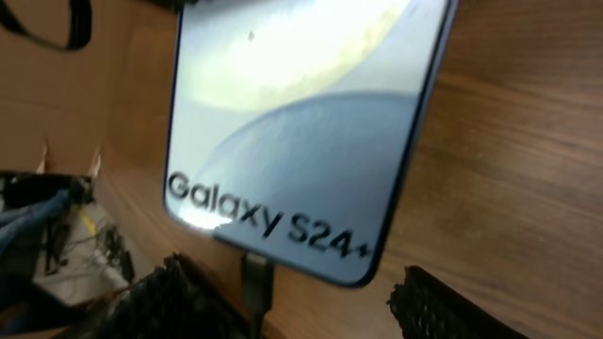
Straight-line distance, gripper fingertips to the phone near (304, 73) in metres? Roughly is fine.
About 0.06 metres
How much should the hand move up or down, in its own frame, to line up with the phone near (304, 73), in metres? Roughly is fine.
0.06 metres up
